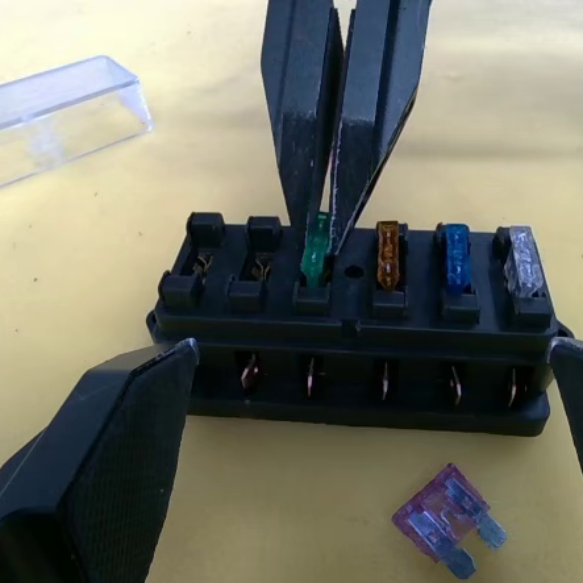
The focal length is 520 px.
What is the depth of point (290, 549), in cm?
11.1
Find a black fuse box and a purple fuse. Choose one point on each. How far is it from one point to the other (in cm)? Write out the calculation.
Black fuse box: pixel (350, 375), depth ≈ 12.4 cm
Purple fuse: pixel (446, 520), depth ≈ 11.1 cm
Gap in the image plane ≈ 3.6 cm
Depth gap = 12.4 - 11.1 = 1.3 cm
Distance = sqrt(gap in the image plane^2 + depth gap^2) = sqrt(3.6^2 + 1.3^2) = 3.8 cm
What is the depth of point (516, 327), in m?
0.112
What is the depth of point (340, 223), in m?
0.118
